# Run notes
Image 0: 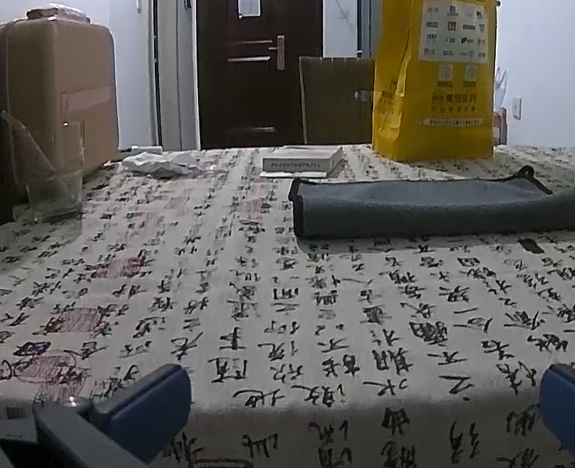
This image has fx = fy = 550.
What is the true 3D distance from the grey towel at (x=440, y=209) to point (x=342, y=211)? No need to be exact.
9 centimetres.
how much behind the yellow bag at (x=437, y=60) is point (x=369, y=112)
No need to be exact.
73 centimetres.
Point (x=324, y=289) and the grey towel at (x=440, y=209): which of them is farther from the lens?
The grey towel at (x=440, y=209).
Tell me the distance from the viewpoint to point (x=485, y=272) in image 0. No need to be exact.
40 centimetres.
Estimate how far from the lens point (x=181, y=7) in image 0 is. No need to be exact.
445 centimetres.
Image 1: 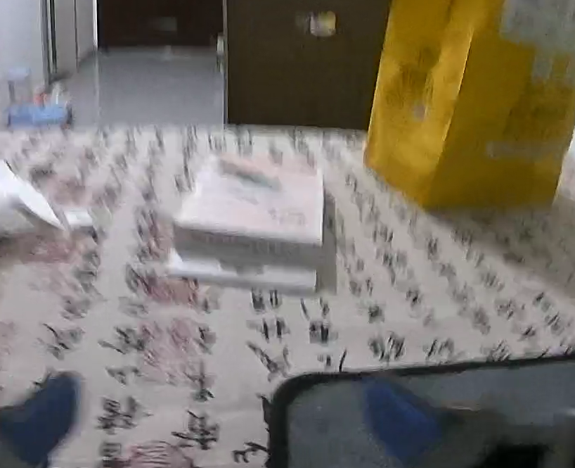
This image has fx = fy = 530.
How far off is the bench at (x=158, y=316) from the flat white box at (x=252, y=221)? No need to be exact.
9 centimetres.
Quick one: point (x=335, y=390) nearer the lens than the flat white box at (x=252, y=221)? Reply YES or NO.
YES.
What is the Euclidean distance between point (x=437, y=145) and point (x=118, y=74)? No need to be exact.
371 centimetres.
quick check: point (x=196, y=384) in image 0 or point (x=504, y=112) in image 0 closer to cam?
Point (x=196, y=384) in image 0.
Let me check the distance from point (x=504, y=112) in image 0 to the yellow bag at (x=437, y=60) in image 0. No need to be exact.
169 centimetres.
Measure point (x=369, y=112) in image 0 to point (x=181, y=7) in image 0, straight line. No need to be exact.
357 centimetres.
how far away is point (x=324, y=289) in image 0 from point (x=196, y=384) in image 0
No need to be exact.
13 centimetres.
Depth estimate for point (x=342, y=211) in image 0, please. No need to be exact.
48 centimetres.
